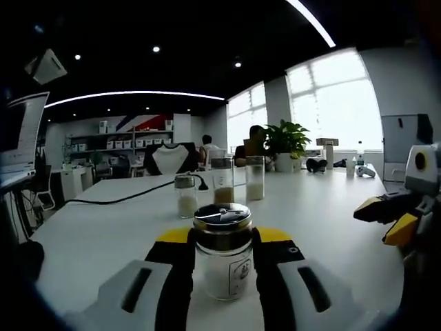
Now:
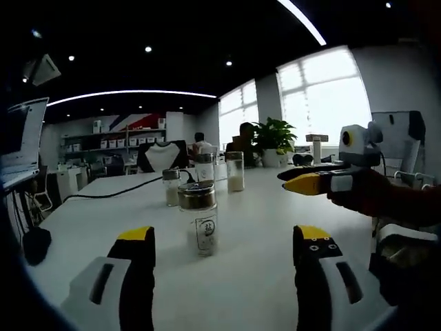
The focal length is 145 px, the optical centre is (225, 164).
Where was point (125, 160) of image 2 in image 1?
[131, 161]
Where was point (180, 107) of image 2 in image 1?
[188, 109]
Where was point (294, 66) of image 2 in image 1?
[303, 68]
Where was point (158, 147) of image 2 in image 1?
[166, 148]
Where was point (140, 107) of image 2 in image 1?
[147, 108]
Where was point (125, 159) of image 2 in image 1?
[131, 160]
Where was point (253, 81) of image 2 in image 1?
[261, 83]
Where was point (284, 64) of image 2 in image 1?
[293, 66]
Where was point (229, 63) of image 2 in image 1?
[238, 65]
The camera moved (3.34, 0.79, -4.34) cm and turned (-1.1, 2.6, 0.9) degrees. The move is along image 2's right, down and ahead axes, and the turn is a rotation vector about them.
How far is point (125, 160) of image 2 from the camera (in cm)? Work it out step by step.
In image 1: (131, 161)
Lens distortion: too large to triangulate
Depth ≈ 399.4 cm
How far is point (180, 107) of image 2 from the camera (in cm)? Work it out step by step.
In image 1: (188, 109)
Lens distortion: too large to triangulate
Depth ≈ 512.7 cm
